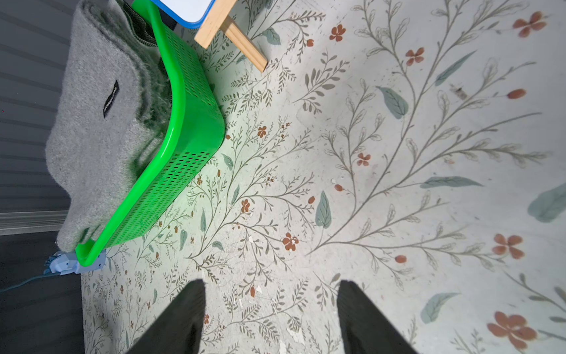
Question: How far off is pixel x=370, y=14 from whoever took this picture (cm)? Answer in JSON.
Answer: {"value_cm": 21.4}

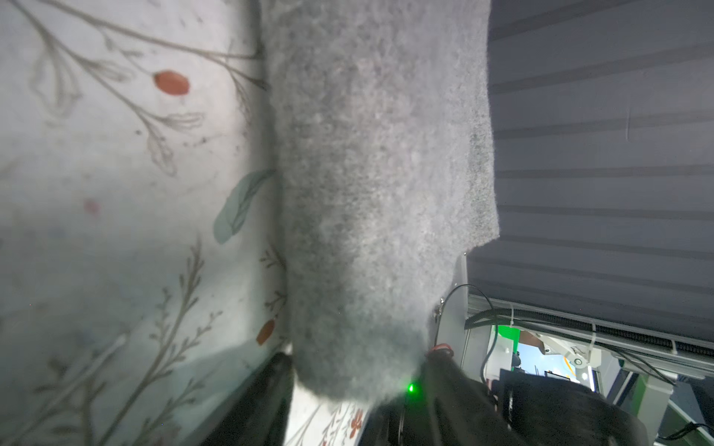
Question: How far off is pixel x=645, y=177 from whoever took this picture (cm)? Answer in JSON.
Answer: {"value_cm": 28.5}

